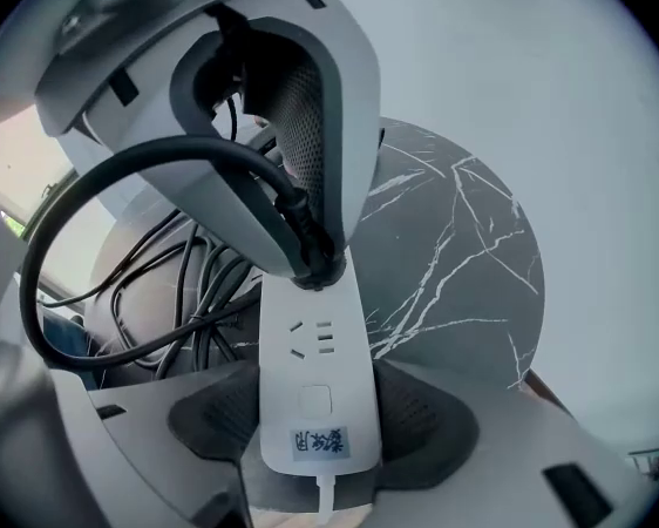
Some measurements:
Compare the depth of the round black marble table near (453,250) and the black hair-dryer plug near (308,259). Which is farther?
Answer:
The round black marble table lies farther out.
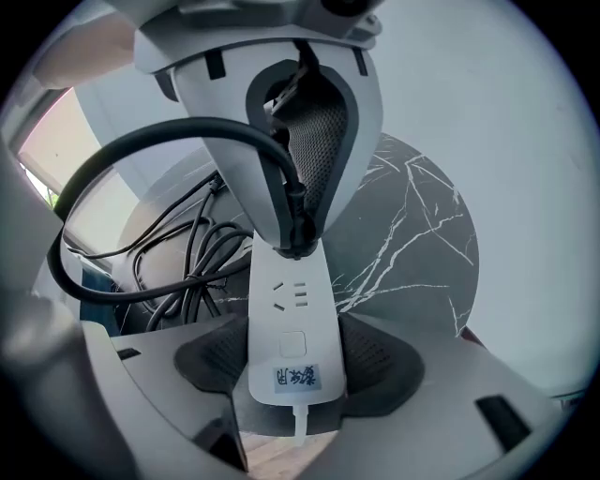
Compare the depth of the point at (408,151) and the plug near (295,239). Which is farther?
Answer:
The point at (408,151) lies farther out.
